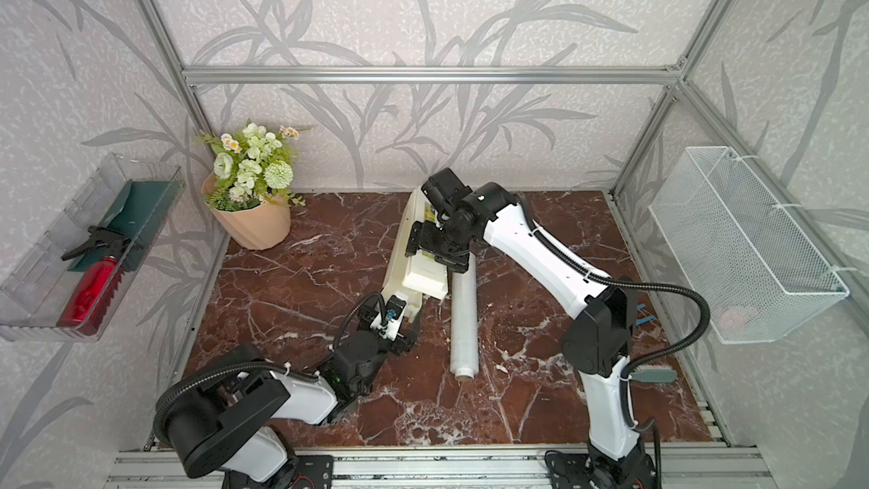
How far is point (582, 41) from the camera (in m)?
0.93
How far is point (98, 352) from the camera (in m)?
0.74
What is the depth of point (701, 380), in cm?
91.3
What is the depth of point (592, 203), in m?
1.21
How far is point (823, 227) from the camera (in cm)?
65.8
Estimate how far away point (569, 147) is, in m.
1.16
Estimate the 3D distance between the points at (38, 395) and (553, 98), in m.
1.20
